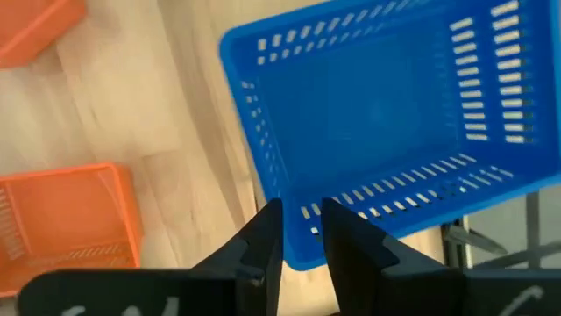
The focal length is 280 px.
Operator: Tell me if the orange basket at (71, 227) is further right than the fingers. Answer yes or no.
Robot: No.
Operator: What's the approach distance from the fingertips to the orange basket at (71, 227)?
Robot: 176 mm.
